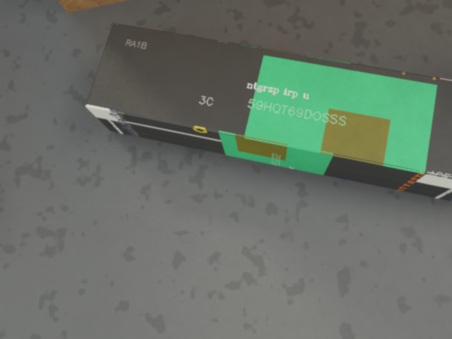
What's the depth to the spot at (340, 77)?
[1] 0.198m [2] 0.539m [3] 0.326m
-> 1
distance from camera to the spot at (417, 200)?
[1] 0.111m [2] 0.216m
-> 2
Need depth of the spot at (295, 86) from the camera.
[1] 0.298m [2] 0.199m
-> 2
